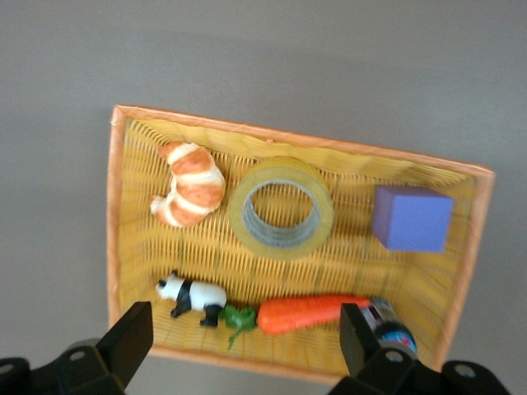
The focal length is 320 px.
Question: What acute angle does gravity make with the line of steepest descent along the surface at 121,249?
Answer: 22 deg

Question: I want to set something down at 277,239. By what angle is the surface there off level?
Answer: 78 deg

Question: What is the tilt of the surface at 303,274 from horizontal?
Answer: 4 deg

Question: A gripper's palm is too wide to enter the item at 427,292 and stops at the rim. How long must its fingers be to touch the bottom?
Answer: 0.06 m

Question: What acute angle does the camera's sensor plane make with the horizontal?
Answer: 12 deg

